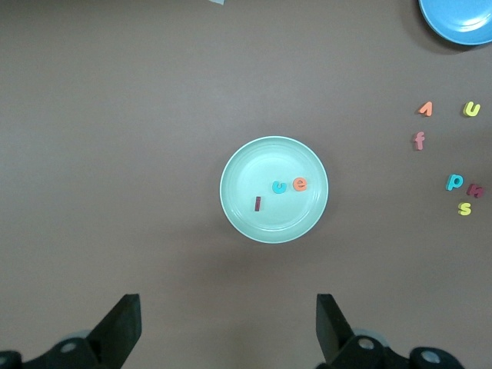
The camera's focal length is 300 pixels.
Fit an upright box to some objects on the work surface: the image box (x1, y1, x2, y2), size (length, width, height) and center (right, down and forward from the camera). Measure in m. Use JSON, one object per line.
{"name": "blue plate", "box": [220, 136, 328, 244], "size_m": [0.193, 0.191, 0.022], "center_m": [0.051, 0.011, 0.555]}

